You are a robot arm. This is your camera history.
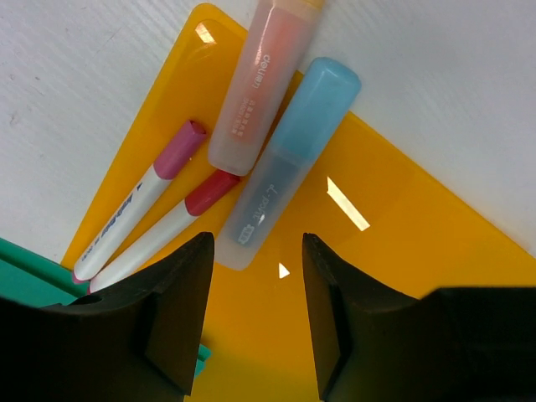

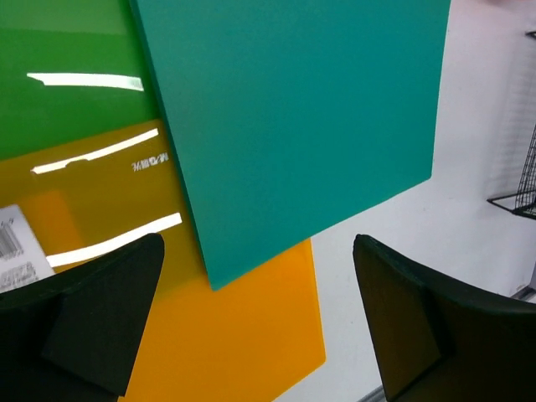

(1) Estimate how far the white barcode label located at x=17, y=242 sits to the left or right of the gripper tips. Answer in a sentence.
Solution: The left/right displacement of the white barcode label located at x=17, y=242 relative to the tool tip is 0.134m to the left.
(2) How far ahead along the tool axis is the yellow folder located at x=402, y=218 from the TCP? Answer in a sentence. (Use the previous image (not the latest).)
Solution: Moving straight along its axis, the tool tip reaches the level of the yellow folder located at x=402, y=218 after 0.028m.
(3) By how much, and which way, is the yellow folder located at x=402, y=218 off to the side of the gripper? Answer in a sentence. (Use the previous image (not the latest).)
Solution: Compared with the fingertips, the yellow folder located at x=402, y=218 sits off to the side by 0.080m to the right.
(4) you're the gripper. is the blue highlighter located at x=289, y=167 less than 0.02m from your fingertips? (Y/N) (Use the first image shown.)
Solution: N
